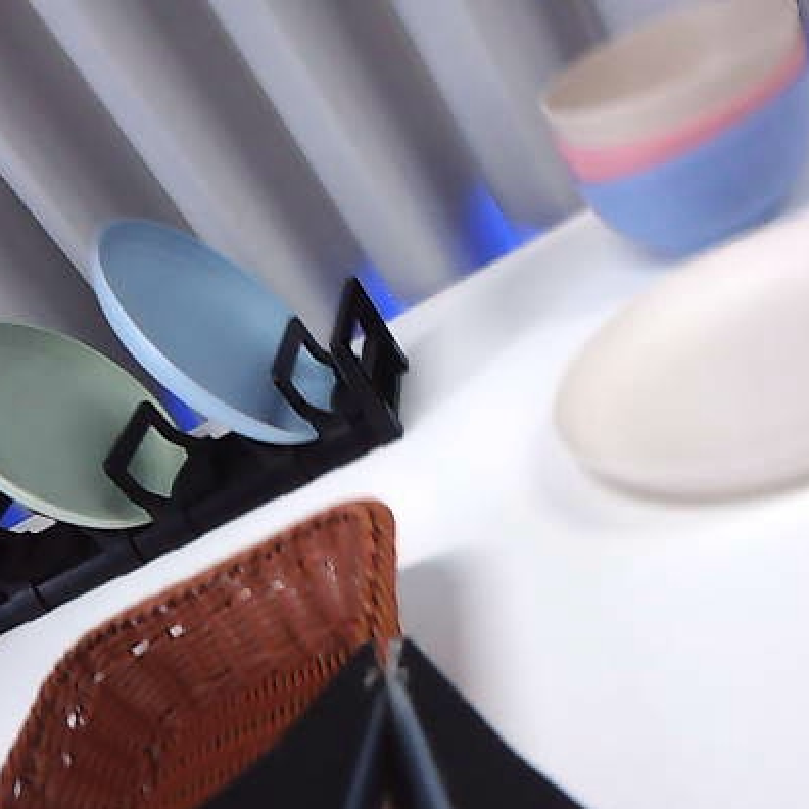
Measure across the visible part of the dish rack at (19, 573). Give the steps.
Physical size ≈ 10.0 cm
Opposite edges: (124, 427), (187, 539)
Size in the image = √((187 − 124)² + (539 − 427)²) = 129 px
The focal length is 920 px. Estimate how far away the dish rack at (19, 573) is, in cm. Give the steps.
Depth = focal length × physical size / size in the image = 920 × 10.0 / 129 = 71.3 cm
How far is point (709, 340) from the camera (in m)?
0.49
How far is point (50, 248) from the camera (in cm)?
85.6
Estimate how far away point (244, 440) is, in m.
0.70
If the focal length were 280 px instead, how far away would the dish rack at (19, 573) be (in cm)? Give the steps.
Depth = focal length × physical size / size in the image = 280 × 10.0 / 129 = 21.7 cm
